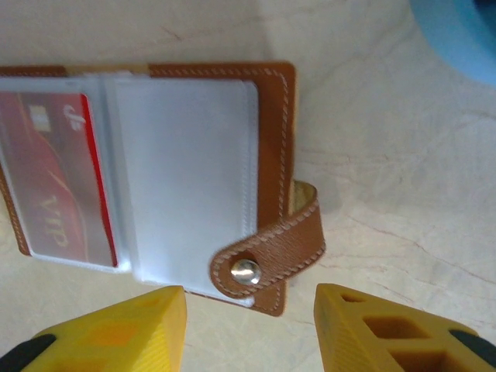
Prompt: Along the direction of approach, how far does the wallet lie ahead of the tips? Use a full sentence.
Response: Moving straight along its axis, the tool tip reaches the level of the wallet after 4.8 cm.

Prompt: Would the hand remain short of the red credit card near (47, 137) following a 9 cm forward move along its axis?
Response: No.

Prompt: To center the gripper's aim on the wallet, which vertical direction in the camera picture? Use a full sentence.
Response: The gripper, to aim squarely at the wallet, must move in the image up.

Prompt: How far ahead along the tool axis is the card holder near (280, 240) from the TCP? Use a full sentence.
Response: Moving straight along its axis, the tool tip reaches the level of the card holder near (280, 240) after 1.6 cm.

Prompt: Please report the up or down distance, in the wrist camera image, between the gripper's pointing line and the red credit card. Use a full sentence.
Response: In the wrist camera image, the vertical offset of the red credit card from the gripper's pointing line is 3.3 cm up.

